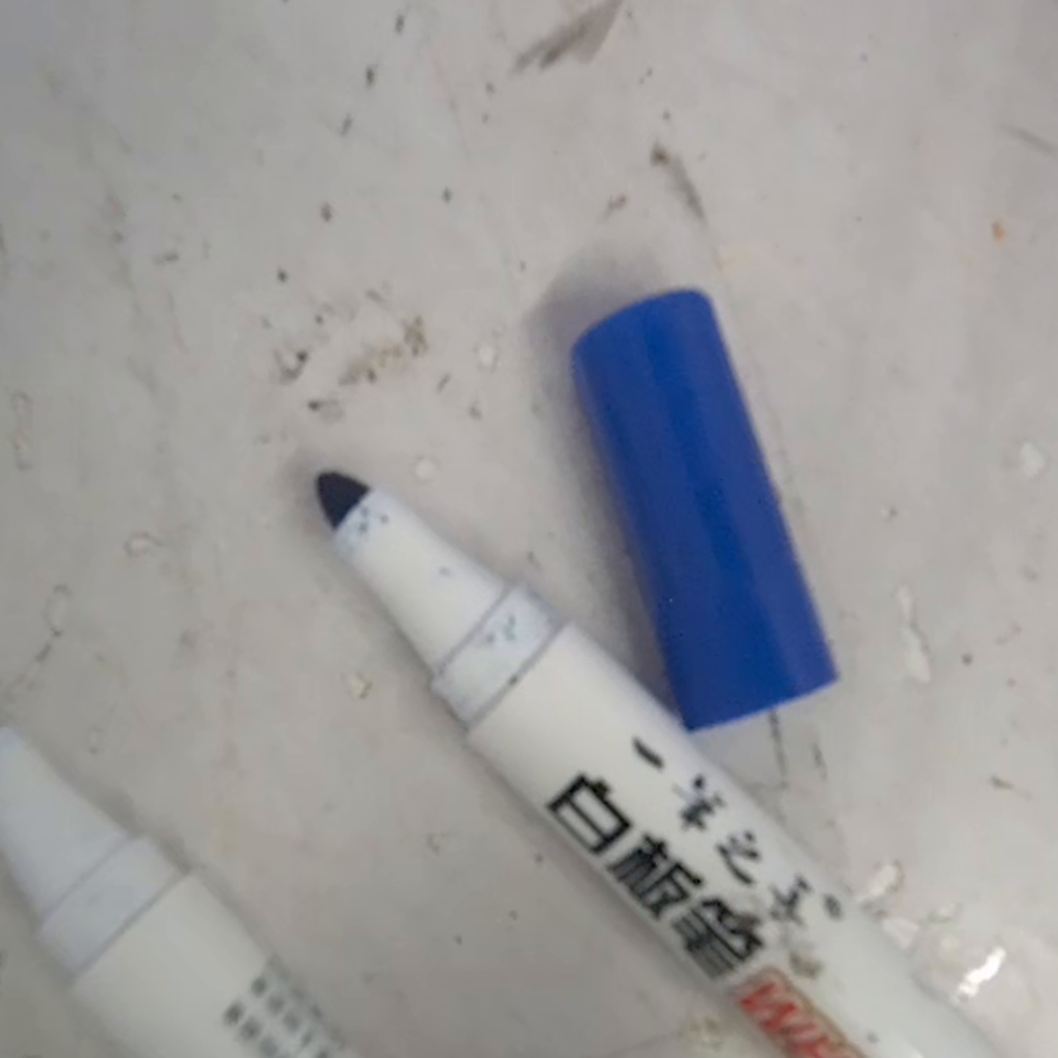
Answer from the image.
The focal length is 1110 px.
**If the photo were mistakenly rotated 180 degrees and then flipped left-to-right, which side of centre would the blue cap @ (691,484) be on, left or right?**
right

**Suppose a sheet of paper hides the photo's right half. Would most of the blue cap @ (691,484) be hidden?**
yes

